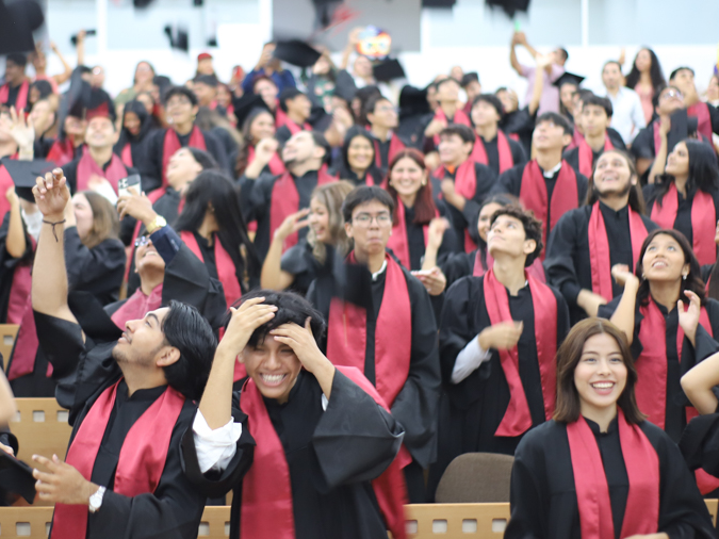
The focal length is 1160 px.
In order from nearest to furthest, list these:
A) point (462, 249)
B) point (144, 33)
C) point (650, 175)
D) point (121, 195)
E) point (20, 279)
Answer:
point (121, 195) → point (20, 279) → point (462, 249) → point (650, 175) → point (144, 33)

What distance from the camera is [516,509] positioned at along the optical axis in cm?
282

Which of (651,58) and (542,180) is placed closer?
(542,180)

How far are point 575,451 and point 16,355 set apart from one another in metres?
2.49

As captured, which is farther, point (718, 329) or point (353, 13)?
point (353, 13)

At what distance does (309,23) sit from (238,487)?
13045 millimetres

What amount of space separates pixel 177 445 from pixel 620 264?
2879mm

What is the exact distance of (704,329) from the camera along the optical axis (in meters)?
3.87

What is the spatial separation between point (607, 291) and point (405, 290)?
136cm

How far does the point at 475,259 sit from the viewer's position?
521 cm

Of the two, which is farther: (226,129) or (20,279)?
(226,129)

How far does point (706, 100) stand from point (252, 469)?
985cm

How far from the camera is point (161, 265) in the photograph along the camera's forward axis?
3.84 m

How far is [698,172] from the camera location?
5728 mm

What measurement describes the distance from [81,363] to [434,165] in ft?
15.4

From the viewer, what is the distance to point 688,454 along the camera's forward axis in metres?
3.23

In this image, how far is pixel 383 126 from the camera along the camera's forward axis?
7.88 meters

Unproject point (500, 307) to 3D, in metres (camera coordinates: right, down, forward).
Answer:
(0.52, 0.14, 4.34)

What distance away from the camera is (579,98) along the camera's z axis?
29.4ft

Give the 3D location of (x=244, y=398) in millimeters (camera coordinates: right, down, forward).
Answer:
(-273, 306, 2744)

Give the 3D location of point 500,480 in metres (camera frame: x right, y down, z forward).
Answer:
(0.44, 0.66, 3.69)

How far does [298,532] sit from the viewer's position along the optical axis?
8.81ft

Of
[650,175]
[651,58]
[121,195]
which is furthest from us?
[651,58]
